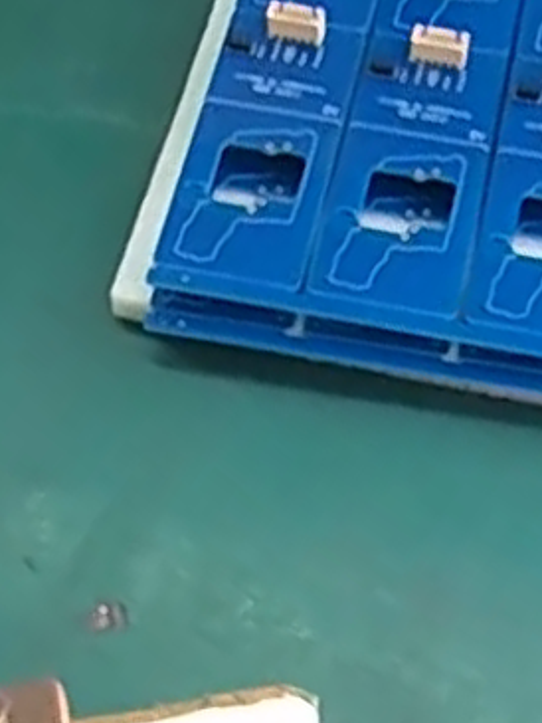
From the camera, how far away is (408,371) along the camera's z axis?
321 mm

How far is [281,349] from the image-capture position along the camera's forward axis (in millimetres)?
324

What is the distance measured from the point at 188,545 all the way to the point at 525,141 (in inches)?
5.61

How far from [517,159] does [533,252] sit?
1.14 inches

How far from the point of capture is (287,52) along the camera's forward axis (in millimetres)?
353

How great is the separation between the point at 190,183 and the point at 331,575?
112 mm

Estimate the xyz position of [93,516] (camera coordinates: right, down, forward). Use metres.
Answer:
(-0.045, 0.039, 0.308)

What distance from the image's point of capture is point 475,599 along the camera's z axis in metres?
0.294

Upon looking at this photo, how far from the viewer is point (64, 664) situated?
288 mm

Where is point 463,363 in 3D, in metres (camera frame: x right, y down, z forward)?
(0.050, 0.001, 0.316)

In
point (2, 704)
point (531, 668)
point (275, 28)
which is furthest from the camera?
point (275, 28)

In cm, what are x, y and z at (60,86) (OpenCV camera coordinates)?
(-6.3, -8.2, 38.8)

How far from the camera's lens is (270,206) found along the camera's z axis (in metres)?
0.329

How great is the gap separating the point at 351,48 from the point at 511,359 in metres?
0.104

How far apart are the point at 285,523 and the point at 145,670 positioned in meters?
0.051

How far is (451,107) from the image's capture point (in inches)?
13.55

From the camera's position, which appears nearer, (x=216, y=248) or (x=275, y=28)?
(x=216, y=248)

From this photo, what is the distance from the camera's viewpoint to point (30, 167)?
370 millimetres

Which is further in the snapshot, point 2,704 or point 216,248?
point 216,248

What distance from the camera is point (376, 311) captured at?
314mm

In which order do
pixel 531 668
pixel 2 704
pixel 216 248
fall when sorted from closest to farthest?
pixel 2 704 → pixel 531 668 → pixel 216 248

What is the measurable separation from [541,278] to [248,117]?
9.2cm
